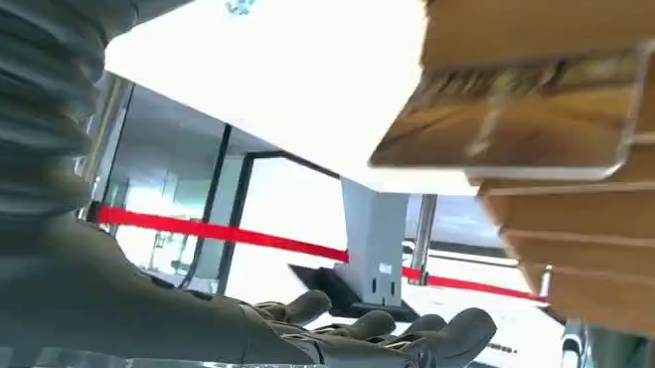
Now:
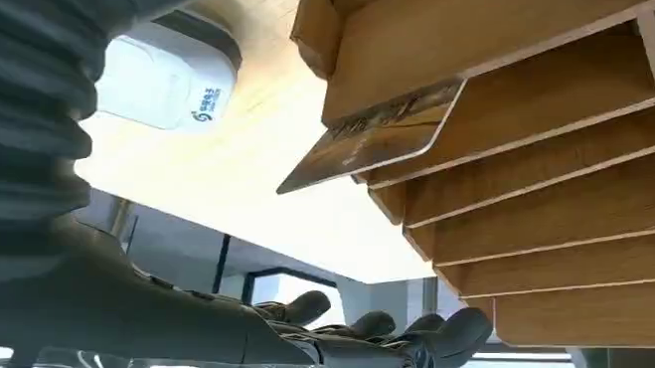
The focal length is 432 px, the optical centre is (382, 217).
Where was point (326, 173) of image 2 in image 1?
[439, 158]
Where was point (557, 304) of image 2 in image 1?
[623, 286]
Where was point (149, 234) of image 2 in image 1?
[147, 103]
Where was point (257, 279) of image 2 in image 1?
[256, 161]
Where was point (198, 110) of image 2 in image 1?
[234, 3]
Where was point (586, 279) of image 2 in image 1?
out of view
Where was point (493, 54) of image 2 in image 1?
out of view
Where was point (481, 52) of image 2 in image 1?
out of view
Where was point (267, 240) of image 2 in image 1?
[284, 140]
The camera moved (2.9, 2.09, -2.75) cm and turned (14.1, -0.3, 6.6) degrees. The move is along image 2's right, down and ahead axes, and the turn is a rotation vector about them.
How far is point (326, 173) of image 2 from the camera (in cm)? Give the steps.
Same point in image 1: (439, 158)
Lens distortion: small
Without the rotation = (439, 158) rotated by (-14.1, 0.3, -6.6) degrees = (440, 258)
Shift in x = 440 − 326 = 114 px
Pixels from centre = 440 − 382 = 58 px
Depth = (focal length × move right − pixels from centre × move ahead) / shift = (432 × 2.9 − 58 × (-2.75)) / 114 = (1252.8 − (-159.5)) / 114 = 1412.3 / 114 = 12.4 cm
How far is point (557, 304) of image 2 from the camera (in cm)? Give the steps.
Same point in image 1: (623, 286)
Lens distortion: small
Without the rotation = (623, 286) rotated by (-14.1, 0.3, -6.6) degrees = (655, 371)
Shift in x = 655 − 557 = 98 px
Pixels from centre = 655 − 382 = 273 px
Depth = (focal length × move right − pixels from centre × move ahead) / shift = (432 × 2.9 − 273 × (-2.75)) / 98 = (1252.8 − (-750.75)) / 98 = 2003.55 / 98 = 20.4 cm
